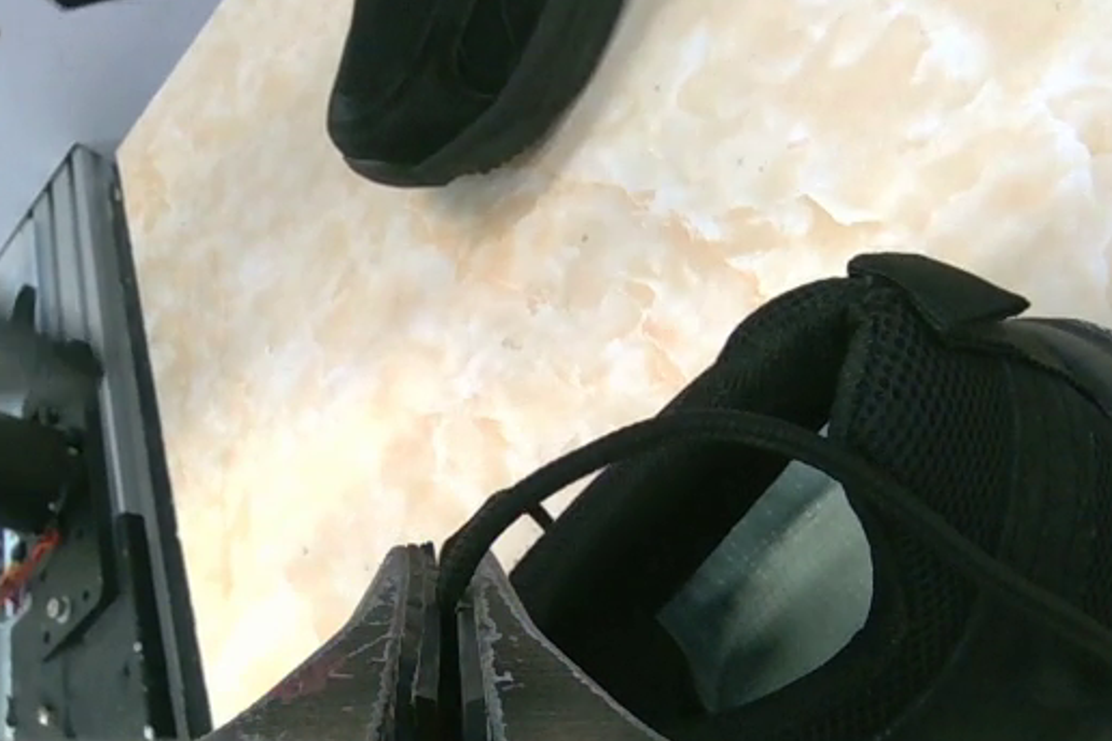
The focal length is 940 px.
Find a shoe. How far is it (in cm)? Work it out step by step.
Pixel: (488, 7)
Opposite edges: (343, 51), (602, 51)
Size in the image = 602 - 343 = 259 px
True size: about 9.5 cm
Depth = focal length * true size / size in the image = 940 * 9.5 / 259 = 34.5 cm
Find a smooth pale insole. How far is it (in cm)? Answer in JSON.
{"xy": [766, 610], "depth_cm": 19.5}
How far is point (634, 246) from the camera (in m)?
0.310
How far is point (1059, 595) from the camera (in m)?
0.132
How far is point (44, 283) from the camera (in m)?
0.663
